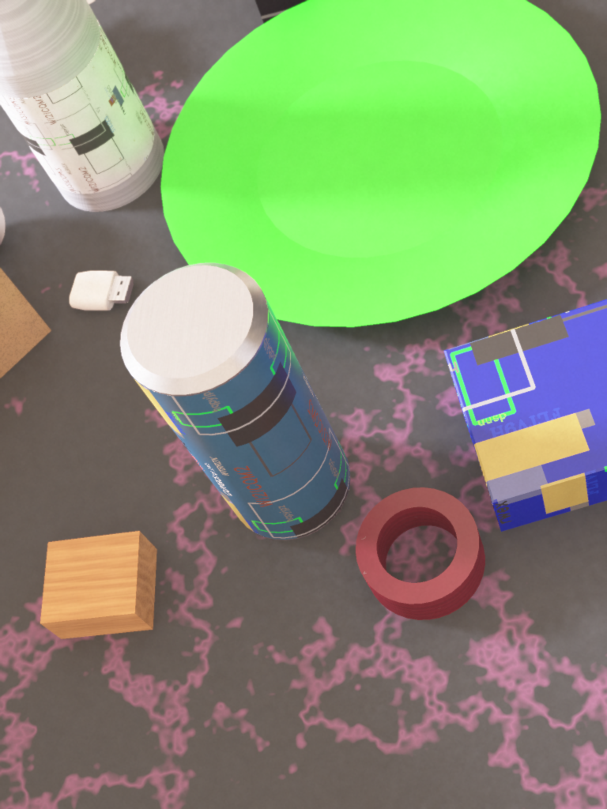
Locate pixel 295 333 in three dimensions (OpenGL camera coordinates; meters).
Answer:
(-0.003, 0.033, -0.557)

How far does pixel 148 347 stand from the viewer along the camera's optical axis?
1.327ft

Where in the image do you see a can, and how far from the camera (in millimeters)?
(237,398), 405 millimeters

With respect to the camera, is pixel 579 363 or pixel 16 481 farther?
pixel 16 481

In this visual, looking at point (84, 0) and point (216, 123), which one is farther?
point (216, 123)

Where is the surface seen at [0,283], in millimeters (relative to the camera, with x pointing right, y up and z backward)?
(-140, 56, -554)

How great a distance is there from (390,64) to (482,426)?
0.768ft

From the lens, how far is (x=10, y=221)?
63.9cm

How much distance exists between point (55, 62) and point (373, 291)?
0.176 m

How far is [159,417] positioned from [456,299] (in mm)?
146

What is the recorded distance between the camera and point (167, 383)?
39.7 centimetres

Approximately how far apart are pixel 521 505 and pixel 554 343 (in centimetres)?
6.9

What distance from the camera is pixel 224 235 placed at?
581 mm

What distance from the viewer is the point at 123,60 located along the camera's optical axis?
0.677 meters

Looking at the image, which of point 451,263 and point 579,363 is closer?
point 579,363

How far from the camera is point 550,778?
1.423 ft

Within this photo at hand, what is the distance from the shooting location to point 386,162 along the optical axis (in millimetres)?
587

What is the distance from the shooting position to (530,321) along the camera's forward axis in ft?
1.731
